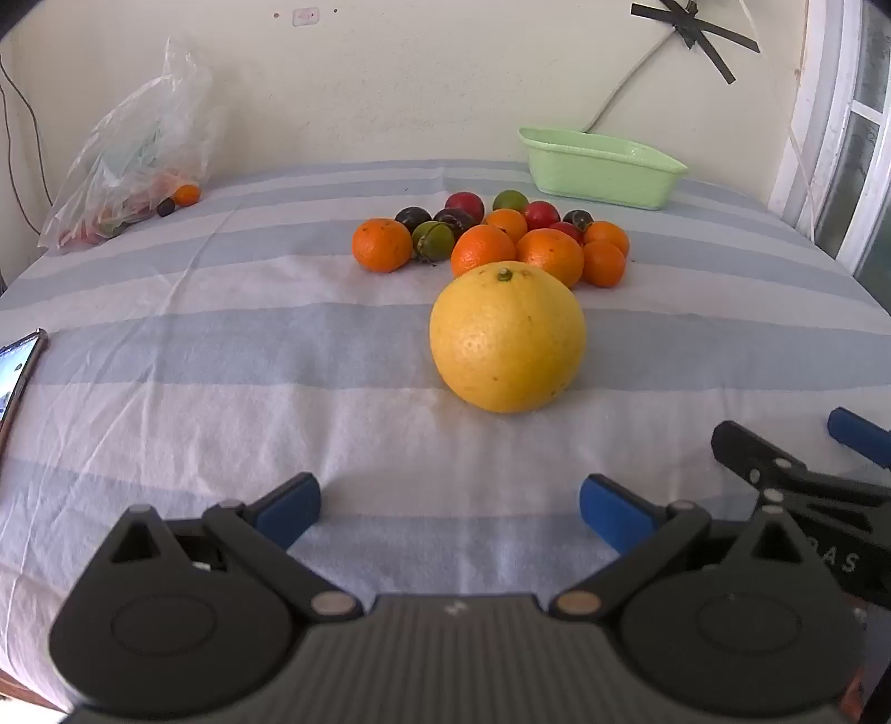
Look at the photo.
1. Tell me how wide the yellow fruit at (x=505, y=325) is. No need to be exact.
60 mm
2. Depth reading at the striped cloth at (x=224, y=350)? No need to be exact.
200 mm
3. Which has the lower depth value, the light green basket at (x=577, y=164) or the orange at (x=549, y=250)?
The orange
